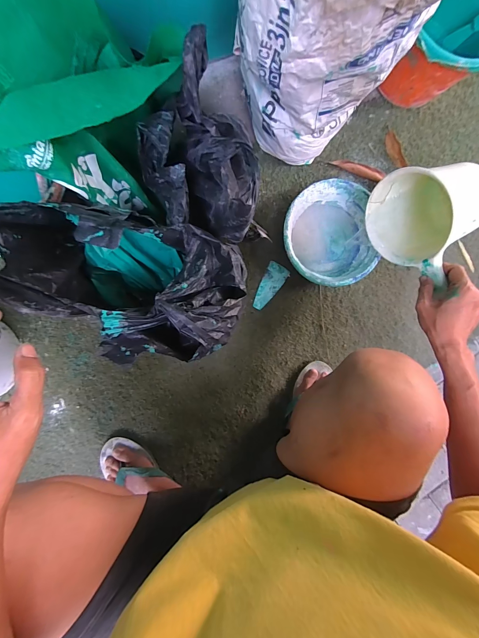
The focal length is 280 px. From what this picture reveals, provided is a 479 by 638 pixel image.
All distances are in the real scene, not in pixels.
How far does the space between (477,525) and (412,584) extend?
4.40 inches

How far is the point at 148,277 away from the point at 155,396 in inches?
10.04

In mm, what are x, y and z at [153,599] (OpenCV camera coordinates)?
(-67, 220, 212)

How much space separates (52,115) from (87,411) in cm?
51.3

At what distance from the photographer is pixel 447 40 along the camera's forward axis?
0.558m

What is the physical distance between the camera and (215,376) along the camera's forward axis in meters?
0.591

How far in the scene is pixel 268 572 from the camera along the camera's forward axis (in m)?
0.207

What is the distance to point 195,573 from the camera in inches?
8.92

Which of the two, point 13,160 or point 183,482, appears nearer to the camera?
point 13,160

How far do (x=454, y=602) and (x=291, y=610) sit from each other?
9.3 cm

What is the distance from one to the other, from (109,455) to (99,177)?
0.516m

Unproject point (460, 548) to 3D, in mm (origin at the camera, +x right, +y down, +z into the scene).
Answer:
(185, 192, 227)

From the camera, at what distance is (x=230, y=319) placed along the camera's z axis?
358mm

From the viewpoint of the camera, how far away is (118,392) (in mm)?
574

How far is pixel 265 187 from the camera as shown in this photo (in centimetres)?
58.1

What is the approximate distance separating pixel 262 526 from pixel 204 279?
0.278 m

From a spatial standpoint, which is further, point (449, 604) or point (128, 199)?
point (128, 199)

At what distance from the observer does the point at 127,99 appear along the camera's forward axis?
297 millimetres

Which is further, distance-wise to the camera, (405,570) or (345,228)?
(345,228)

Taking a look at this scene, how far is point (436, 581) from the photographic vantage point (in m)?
0.160

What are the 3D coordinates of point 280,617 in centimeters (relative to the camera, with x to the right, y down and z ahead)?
(2.5, 18.6, 16.9)

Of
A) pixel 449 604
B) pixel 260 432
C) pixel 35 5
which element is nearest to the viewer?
pixel 449 604

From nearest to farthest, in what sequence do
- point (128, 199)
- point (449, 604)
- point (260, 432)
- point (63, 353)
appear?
1. point (449, 604)
2. point (128, 199)
3. point (63, 353)
4. point (260, 432)
